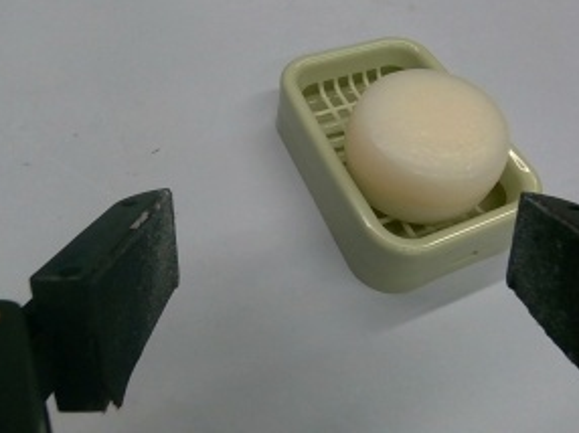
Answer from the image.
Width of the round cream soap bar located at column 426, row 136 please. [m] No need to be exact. Best guess: 0.06 m.
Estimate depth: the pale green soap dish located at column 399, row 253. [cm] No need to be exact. 17 cm.
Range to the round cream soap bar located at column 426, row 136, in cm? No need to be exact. Depth: 17 cm.
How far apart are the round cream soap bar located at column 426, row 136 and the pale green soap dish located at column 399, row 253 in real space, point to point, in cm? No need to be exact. Straight line: 5 cm.
